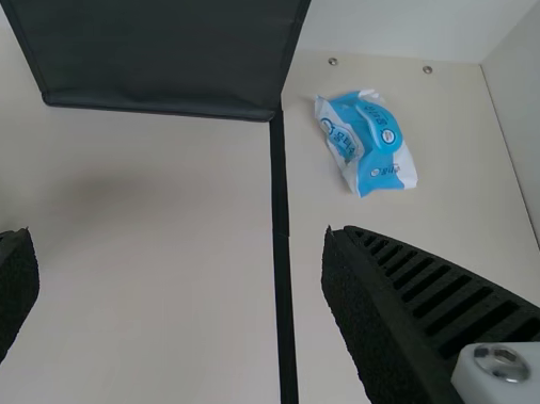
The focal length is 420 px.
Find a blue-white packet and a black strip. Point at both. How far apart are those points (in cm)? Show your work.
Blue-white packet: at (366, 144), depth ≈ 46.4 cm
Black strip: at (279, 175), depth ≈ 50.5 cm
Difference in the image plane ≈ 9.6 cm
Depth difference = 50.5 − 46.4 = 4.1 cm
Straight-line distance = √(difference in the image plane² + depth difference²) = √(9.6² + 4.1²) = 10.4 cm
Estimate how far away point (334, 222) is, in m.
0.484
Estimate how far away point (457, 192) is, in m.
0.514
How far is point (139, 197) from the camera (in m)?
0.477
